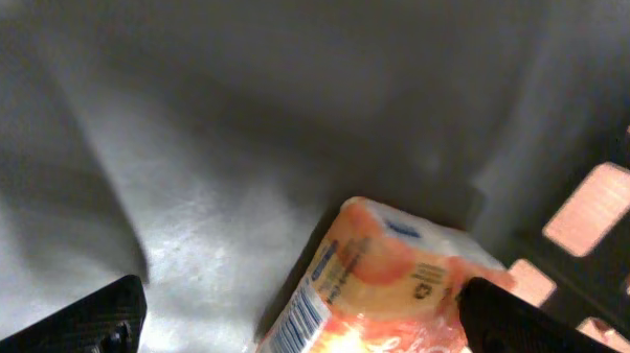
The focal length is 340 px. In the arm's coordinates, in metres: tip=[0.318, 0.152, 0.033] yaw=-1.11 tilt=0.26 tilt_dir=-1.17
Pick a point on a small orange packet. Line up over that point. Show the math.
Small orange packet: pixel (372, 311)
Where the gripper would land: (297, 295)
Gap right in the picture: about 0.015 m
Gap up in the picture: about 0.006 m (measured in the arm's xy plane; from this camera angle, the point appears below the landing spot)
Picture right, in the arm's axes = (cos(yaw), sin(yaw)) = (cos(-1.11), sin(-1.11)) = (0.445, -0.896)
Picture up, in the arm's axes = (-sin(yaw), cos(yaw)) = (0.896, 0.445)
Move = gap right * picture right + gap up * picture up = 0.015 * (0.445, -0.896) + 0.006 * (0.896, 0.445) = (0.012, -0.011) m
Goal = tip + move = (0.318, 0.152) + (0.012, -0.011) = (0.330, 0.141) m
Length of the move = sqrt(0.012^2 + (-0.011)^2) = 0.016 m
Lined up already (within 0.02 m)? 0.016 < 0.02, so yes
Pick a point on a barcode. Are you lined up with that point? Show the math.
Barcode: pixel (299, 326)
Where the gripper would land: (297, 295)
Gap right in the picture: about 0.000 m
Gap up in the picture: about -0.009 m
Picture right, in the arm's axes = (cos(yaw), sin(yaw)) = (cos(-1.11), sin(-1.11)) = (0.445, -0.896)
Picture up, in the arm's axes = (-sin(yaw), cos(yaw)) = (0.896, 0.445)
Move = gap right * picture right + gap up * picture up = 0.000 * (0.445, -0.896) + (-0.009) * (0.896, 0.445) = (-0.008, -0.004) m
Goal = tip + move = (0.318, 0.152) + (-0.008, -0.004) = (0.310, 0.148) m
Length of the move = sqrt((-0.008)^2 + (-0.004)^2) = 0.009 m
Lined up (within 0.02 m)? 0.009 < 0.02, so yes
